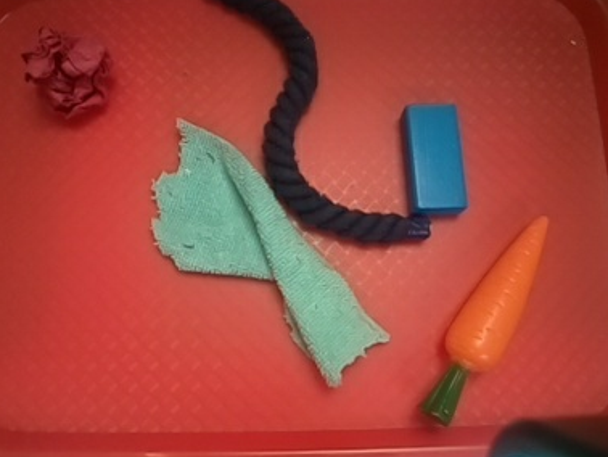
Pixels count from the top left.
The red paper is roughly 47 millimeters across.
